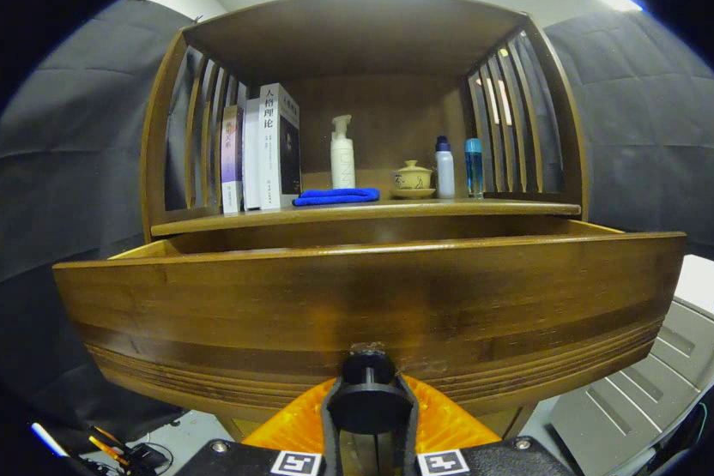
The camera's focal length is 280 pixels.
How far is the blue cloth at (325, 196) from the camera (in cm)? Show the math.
Real span ≈ 14.1 cm
Edges: (295, 199), (379, 193)
Span in the image = √((379 − 295)² + (199 − 193)²) = 84 px
Depth = focal length × real span / span in the image = 280 × 14.1 / 84 = 47.0 cm
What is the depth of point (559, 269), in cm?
12.8
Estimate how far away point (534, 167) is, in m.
0.354
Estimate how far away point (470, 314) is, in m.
0.135
